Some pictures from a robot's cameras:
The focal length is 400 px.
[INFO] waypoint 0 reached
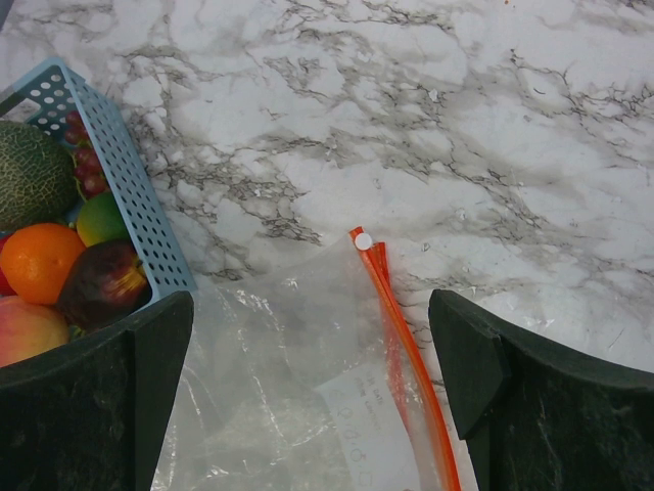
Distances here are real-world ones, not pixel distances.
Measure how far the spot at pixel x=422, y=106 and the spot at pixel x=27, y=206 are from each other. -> Roughly 411 mm.
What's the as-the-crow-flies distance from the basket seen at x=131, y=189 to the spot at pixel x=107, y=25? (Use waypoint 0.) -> Estimated: 256 mm.
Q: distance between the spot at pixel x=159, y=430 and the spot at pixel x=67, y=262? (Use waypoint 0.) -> Roughly 323 mm in a straight line.
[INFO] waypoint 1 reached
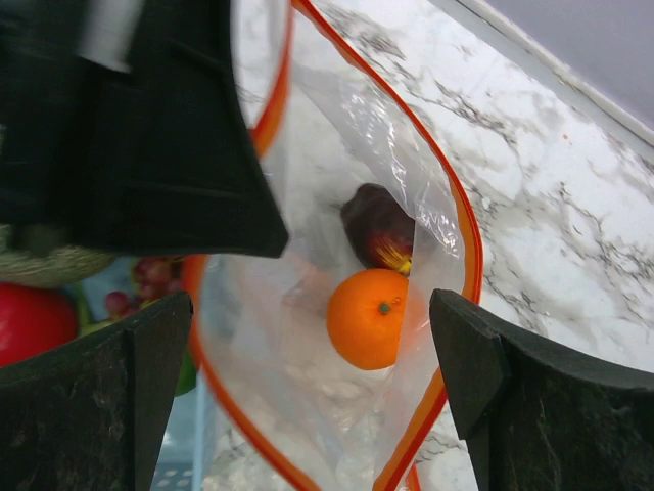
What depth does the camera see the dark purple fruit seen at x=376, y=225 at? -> 318 mm from the camera.
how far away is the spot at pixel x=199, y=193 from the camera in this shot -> 135 mm or so.
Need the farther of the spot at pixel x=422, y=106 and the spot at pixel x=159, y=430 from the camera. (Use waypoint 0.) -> That's the spot at pixel x=422, y=106.
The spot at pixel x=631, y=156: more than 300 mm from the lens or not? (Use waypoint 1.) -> Yes
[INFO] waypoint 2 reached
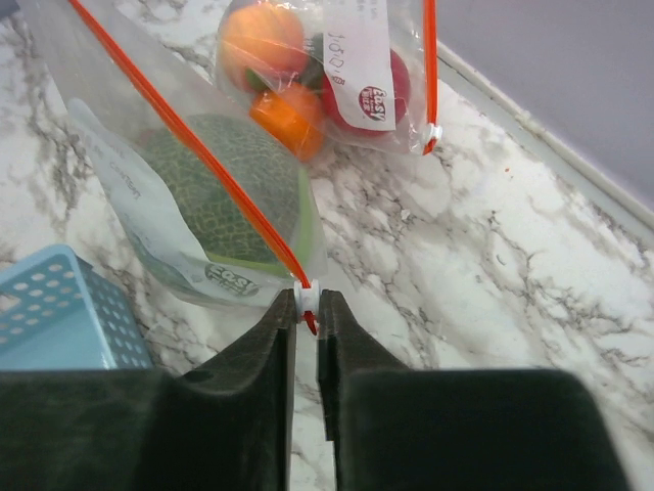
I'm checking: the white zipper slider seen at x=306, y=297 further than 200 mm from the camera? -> No
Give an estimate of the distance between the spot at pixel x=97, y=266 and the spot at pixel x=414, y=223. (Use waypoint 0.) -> I'd say 285 mm.
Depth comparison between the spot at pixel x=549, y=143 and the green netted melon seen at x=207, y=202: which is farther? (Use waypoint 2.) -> The spot at pixel x=549, y=143, I'd say.
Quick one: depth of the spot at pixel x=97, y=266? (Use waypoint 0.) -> Estimated at 337 mm.
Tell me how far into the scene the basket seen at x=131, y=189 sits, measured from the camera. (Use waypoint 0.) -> It's about 410 mm away.
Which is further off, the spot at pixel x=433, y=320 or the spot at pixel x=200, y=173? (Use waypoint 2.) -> The spot at pixel x=433, y=320 is the farther one.
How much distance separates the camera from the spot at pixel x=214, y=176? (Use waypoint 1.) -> Roughly 136 mm from the viewpoint.
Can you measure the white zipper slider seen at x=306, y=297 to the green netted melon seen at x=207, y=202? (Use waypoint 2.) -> Roughly 73 mm in a straight line.
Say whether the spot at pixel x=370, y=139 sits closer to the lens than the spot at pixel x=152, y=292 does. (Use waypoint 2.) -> Yes
